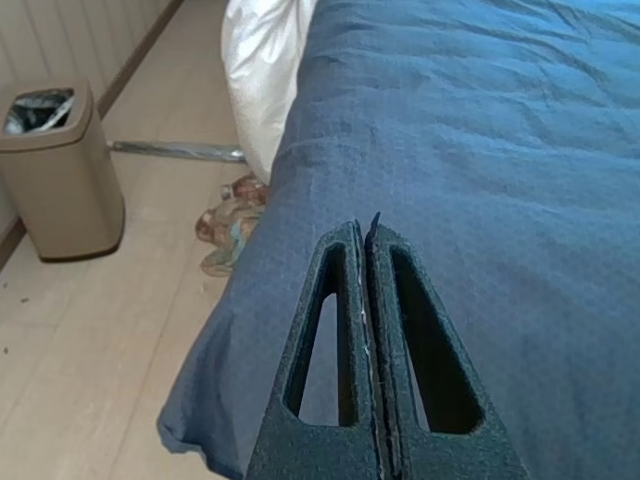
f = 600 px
Q1. Is the camera closer to the point at (123, 282) than to the point at (188, 199)? Write 1 for yes and 0 for no.
A1. 1

Q2. Tell me whether the point at (529, 318) is closer to the camera than the point at (400, 163). Write 1 for yes and 0 for no.
A2. 1

Q3. Work out how far the point at (268, 252) is from the camera's viewpoint.
A3. 39.4 centimetres.

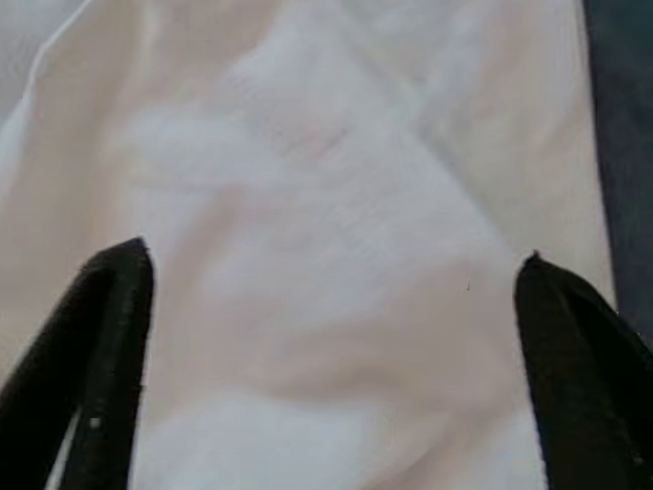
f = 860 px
Q4. Work out how far the point at (192, 53) is from the camera's viewpoint.
A4. 20.2 centimetres.

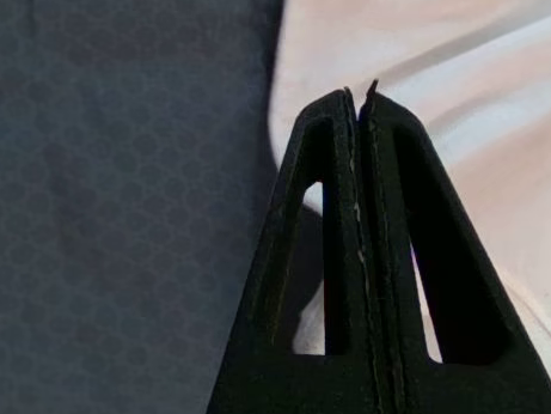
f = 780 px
Q5. Work out how far the point at (542, 229) is from the camera's viewpoint.
A5. 29.6 centimetres.

